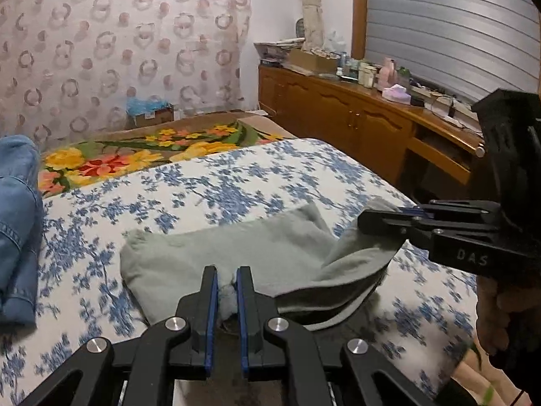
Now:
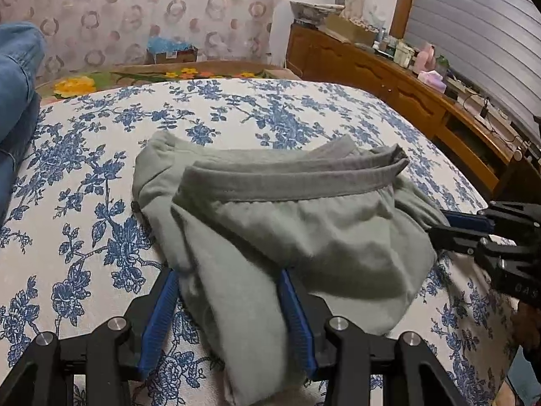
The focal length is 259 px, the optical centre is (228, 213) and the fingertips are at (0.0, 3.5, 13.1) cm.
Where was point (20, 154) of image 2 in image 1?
[37, 247]
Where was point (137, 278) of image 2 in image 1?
[130, 328]
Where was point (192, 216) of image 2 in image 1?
[159, 289]
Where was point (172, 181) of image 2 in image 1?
[144, 267]
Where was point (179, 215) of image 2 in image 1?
[150, 289]
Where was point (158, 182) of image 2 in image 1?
[135, 268]
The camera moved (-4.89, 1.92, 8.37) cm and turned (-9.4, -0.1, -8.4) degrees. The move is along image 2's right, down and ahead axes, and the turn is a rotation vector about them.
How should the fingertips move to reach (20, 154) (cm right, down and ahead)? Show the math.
Match in image 1: (37, 247)
Lens distortion: too large to triangulate
Depth ≈ 17.3 cm
Right of the camera ≈ -18.8 cm
Down from the camera ≈ -5.3 cm
From the fingertips = (right, down, depth) - fingertips = (-18.8, -5.3, 17.3) - (0.0, 3.5, 13.1) = (-18.8, -8.8, 4.2) cm
Between the fingers? no
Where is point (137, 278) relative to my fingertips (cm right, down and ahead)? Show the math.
Match in image 1: (130, 328)
Lens distortion: too large to triangulate
Depth ≈ 12.7 cm
Right of the camera ≈ -4.8 cm
Down from the camera ≈ 3.4 cm
From the fingertips = (right, down, depth) - fingertips = (-4.8, 3.4, 12.7) - (0.0, 3.5, 13.1) = (-4.8, -0.1, -0.4) cm
Between the fingers? maybe
